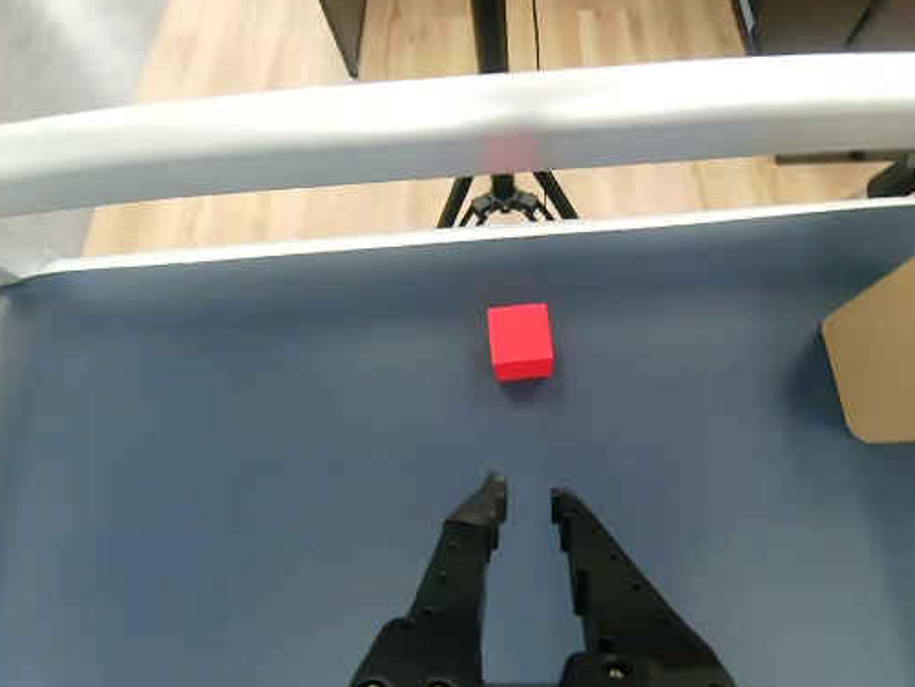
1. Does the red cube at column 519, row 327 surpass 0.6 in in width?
Yes
